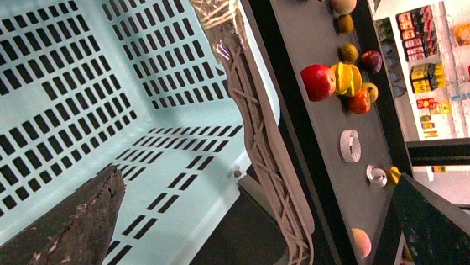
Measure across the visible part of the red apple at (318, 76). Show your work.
True size ~ 9.2 cm
Edge pixels: (314, 64), (325, 97)
Size in pixels = sqrt((325 - 314)**2 + (97 - 64)**2) = 35 px
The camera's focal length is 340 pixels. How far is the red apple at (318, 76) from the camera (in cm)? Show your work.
Distance = focal length * true size / size in pixels = 340 * 9.2 / 35 = 89.4 cm
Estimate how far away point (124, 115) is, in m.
0.460
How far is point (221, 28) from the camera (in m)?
0.135
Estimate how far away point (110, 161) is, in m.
0.421
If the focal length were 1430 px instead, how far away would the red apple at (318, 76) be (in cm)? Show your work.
Distance = focal length * true size / size in pixels = 1430 * 9.2 / 35 = 375.9 cm
